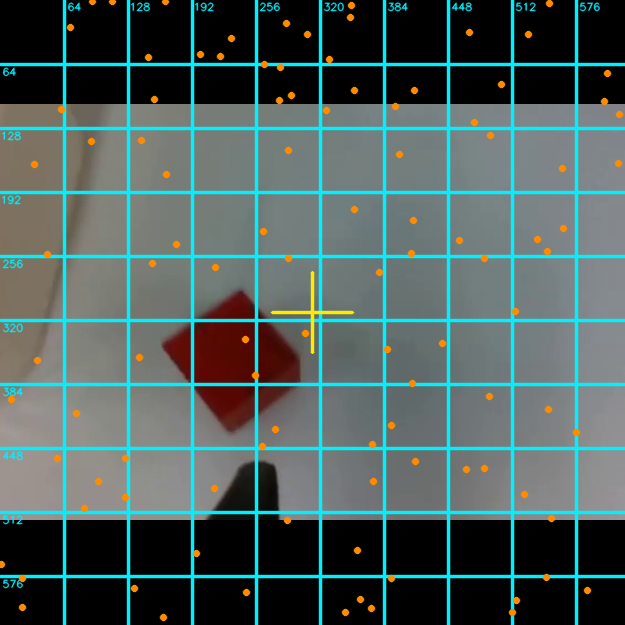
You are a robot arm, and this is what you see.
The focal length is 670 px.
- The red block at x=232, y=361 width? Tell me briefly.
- Width-wise, the red block at x=232, y=361 comes in at 4.8 cm.
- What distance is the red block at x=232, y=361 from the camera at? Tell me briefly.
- The red block at x=232, y=361 is at a depth of 32.3 cm.
